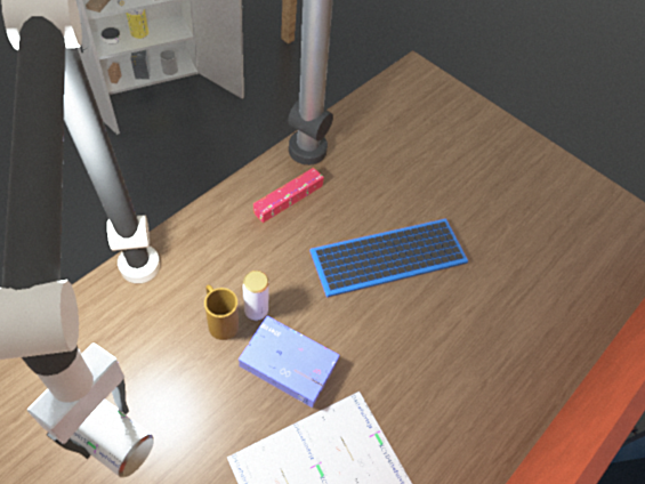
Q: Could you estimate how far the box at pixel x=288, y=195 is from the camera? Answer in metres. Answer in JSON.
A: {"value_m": 1.44}
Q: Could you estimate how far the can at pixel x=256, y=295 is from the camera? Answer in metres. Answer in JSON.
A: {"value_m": 1.19}
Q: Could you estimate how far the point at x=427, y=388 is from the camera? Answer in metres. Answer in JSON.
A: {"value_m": 1.24}
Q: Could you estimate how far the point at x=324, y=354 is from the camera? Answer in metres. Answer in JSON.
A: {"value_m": 1.22}
